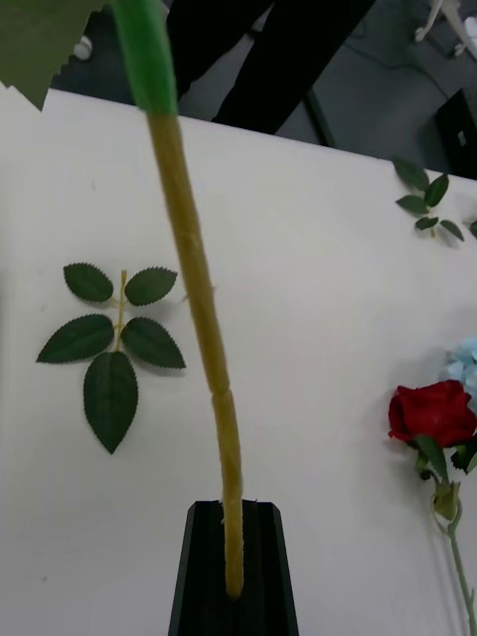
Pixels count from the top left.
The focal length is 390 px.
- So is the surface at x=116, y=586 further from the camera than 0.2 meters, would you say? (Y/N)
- Y
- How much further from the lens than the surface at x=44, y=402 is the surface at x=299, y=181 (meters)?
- 0.198 meters
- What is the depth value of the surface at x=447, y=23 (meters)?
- 2.859 meters
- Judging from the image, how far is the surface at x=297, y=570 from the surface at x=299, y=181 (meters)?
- 0.414 meters
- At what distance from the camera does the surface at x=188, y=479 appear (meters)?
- 0.309 meters
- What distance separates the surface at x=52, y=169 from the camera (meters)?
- 0.348 meters
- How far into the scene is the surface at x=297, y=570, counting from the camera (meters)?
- 0.320 meters
